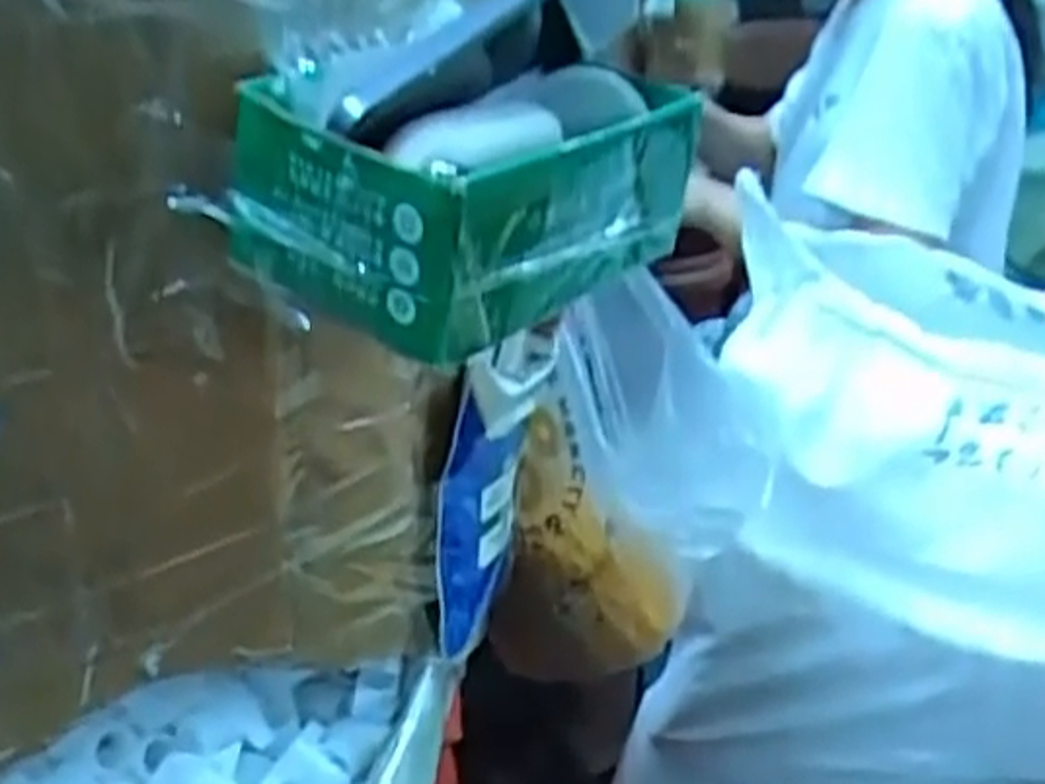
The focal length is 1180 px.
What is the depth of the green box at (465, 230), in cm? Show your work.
Edge pixels: (232, 216), (680, 219)
Real span ≈ 15.5 cm
Span in the image = √((680 − 232)² + (219 − 216)²) = 448 px
Depth = focal length × real span ÷ span in the image = 1180 × 15.5 ÷ 448 = 40.8 cm
